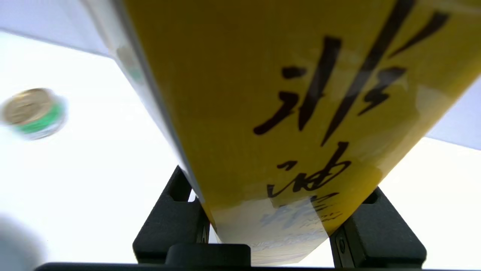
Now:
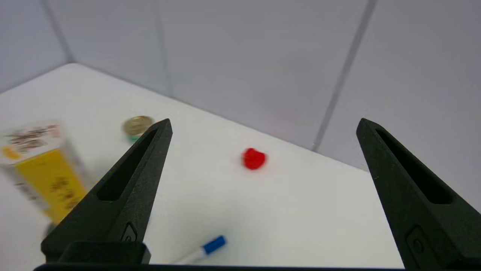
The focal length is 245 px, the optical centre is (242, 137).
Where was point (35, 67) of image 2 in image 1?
out of view
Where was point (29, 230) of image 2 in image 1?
out of view
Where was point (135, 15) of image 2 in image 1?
out of view
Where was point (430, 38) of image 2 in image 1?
out of view
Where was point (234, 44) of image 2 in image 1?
out of view
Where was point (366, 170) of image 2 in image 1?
hidden
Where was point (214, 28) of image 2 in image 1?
out of view
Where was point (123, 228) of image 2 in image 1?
on the gripper
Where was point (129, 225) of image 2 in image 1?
on the gripper
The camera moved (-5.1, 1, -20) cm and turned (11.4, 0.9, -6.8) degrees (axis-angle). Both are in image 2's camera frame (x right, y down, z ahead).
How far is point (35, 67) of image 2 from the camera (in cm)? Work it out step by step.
In image 1: out of view, so can't triangulate
Depth by eye ≈ 71.0 cm
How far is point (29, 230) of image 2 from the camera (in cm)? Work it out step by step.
In image 1: out of view, so can't triangulate
Depth by eye ≈ 39.7 cm
